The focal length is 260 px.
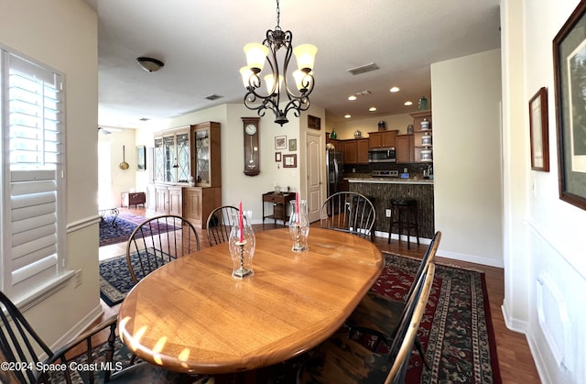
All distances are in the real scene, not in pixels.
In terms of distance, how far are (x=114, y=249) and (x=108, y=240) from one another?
69cm

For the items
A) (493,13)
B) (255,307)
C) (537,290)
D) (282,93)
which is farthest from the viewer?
(282,93)

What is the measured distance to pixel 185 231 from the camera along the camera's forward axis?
547 cm

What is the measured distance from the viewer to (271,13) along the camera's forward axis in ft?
7.84

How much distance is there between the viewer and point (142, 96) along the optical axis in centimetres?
500

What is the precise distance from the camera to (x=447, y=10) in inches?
94.1

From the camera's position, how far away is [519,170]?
1.97m

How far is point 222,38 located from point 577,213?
3.16 m

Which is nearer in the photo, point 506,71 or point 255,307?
point 255,307

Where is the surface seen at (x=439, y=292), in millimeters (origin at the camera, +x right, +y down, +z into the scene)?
(1446, 991, 2518)

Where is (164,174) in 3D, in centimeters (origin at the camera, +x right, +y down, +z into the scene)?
(-340, -46, 676)

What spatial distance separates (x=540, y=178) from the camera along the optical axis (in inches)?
62.8

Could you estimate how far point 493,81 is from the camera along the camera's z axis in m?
3.18

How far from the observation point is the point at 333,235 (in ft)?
6.60

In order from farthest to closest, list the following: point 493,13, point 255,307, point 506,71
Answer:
1. point 493,13
2. point 506,71
3. point 255,307

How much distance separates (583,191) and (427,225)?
10.9 feet

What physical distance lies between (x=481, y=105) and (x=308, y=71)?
103 inches

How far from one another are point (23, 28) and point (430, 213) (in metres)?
4.75

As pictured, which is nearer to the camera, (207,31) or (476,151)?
(207,31)

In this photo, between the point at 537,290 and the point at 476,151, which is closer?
the point at 537,290

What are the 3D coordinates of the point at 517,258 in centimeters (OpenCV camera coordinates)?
(175, 52, 199)

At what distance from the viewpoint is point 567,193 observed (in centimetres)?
111

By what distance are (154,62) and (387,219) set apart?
4209mm
